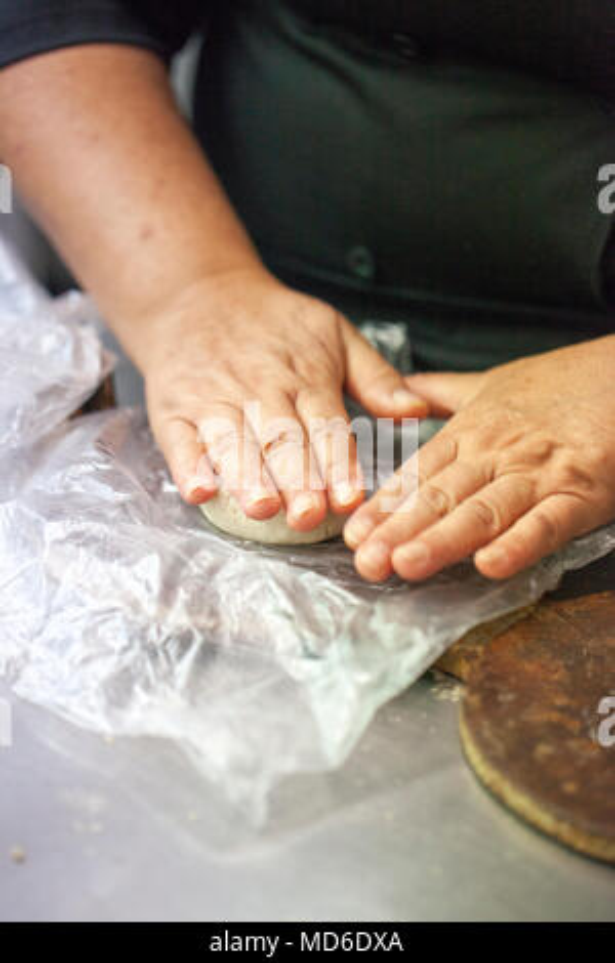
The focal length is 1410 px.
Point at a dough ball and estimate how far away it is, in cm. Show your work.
Position in the image: (267, 527)
Endpoints: (201, 511), (339, 533)
Size in the image = √((339 − 201)² + (533 − 511)²) = 140 px
Physical size ≈ 8.0 cm
Distance from the camera = focal length × physical size / size in the image = 1410 × 8.0 / 140 = 80.6 cm
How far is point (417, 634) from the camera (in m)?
0.729
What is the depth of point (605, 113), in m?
0.881
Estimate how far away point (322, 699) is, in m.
0.701
